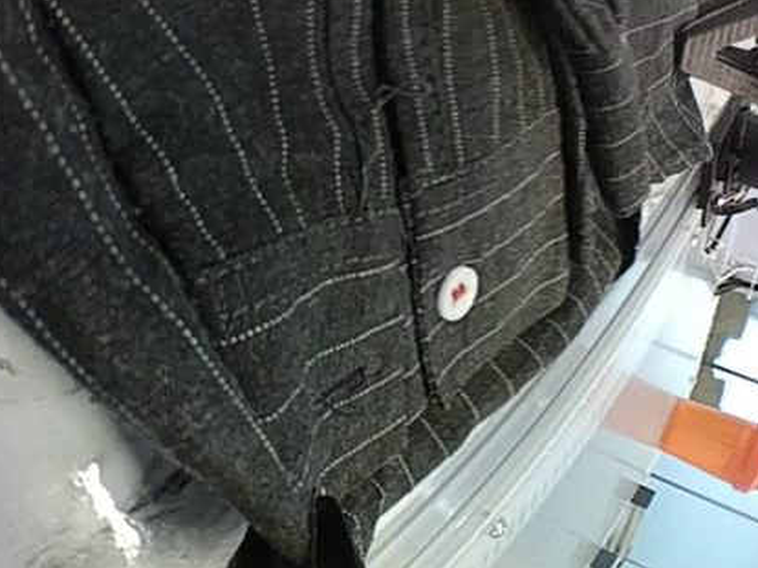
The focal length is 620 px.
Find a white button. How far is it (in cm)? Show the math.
Pixel: (458, 290)
Opposite edges: (445, 319), (470, 268)
Apparent size = √((470 - 445)² + (319 - 268)²) = 57 px
True size ≈ 1.1 cm
Distance from the camera = focal length × true size / apparent size = 620 × 1.1 / 57 = 12.0 cm
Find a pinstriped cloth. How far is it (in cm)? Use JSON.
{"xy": [227, 44], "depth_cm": 7.5}
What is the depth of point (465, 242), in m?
0.115
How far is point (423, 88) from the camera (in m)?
0.098
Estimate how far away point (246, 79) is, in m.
0.078
